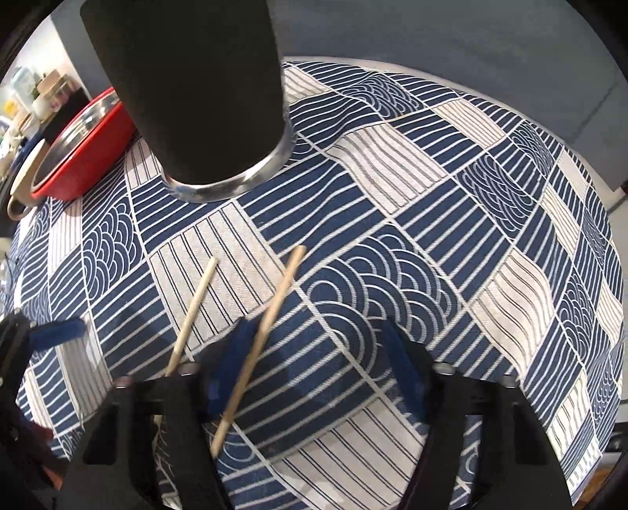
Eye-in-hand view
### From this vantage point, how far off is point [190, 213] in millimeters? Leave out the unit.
152

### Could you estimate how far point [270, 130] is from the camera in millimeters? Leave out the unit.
140

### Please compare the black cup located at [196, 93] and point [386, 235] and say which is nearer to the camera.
black cup located at [196, 93]

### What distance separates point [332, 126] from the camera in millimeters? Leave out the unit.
180

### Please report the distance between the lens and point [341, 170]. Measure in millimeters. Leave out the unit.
161

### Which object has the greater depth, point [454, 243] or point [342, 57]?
point [342, 57]

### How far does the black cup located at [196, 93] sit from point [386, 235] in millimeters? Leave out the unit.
134

